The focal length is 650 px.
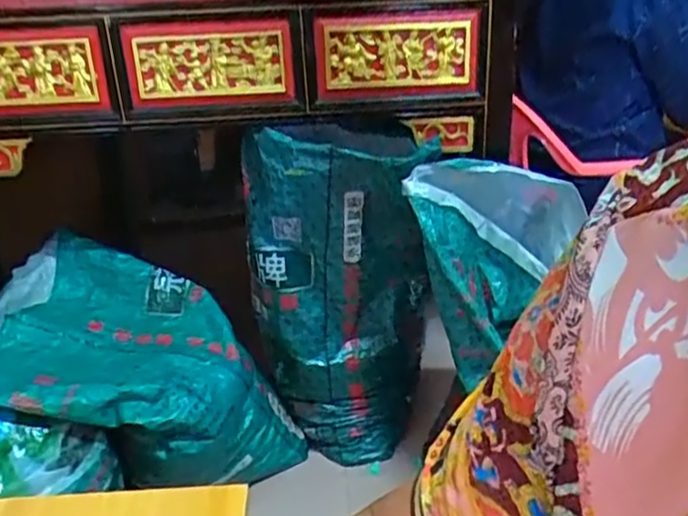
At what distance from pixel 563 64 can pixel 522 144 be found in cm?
15.0

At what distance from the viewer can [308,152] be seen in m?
0.953

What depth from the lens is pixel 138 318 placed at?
116.8 centimetres

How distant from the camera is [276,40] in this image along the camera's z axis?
34.92 inches

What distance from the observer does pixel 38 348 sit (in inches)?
41.82

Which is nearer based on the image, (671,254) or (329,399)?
(671,254)

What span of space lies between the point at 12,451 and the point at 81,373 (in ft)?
0.466

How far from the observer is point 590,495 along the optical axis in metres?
0.236

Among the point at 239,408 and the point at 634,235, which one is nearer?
the point at 634,235

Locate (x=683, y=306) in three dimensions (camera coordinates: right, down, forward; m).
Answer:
(0.112, 0.016, 0.215)

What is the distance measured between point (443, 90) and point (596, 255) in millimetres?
799

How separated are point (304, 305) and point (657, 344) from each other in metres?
0.909

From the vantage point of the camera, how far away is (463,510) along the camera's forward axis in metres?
0.290

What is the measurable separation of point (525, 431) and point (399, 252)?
2.727 feet

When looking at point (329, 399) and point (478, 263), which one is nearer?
point (478, 263)

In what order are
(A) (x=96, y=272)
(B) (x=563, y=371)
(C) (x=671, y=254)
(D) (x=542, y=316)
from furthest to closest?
(A) (x=96, y=272) > (D) (x=542, y=316) > (B) (x=563, y=371) > (C) (x=671, y=254)

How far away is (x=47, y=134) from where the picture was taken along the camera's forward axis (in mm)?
1012

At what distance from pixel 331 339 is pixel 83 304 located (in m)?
0.456

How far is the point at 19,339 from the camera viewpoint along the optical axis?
42.11 inches

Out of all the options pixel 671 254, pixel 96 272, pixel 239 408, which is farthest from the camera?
pixel 96 272

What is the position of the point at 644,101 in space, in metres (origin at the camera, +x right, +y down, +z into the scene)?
(0.546, -0.284, 1.184)

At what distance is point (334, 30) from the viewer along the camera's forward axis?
90.1cm

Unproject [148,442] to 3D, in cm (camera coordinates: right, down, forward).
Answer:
(-30.3, 28.6, 101.0)
